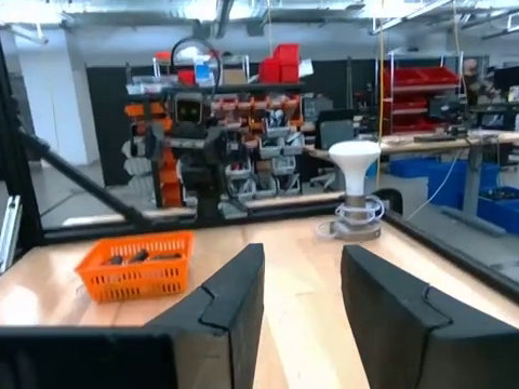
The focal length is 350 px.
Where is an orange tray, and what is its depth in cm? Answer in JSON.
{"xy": [155, 277], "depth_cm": 47.9}
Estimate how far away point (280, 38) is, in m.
4.843
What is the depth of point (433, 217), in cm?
311.6
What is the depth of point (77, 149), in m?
4.912
